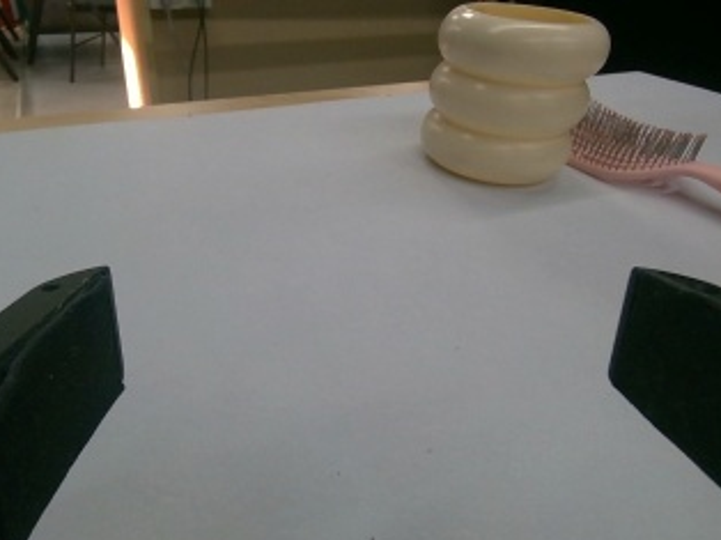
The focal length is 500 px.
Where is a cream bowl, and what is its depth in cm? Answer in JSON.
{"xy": [510, 42], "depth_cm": 28.5}
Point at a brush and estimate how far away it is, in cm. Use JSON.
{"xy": [628, 152], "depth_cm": 37.4}
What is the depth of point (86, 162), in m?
0.349
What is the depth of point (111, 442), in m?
0.170
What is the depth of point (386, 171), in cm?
35.6
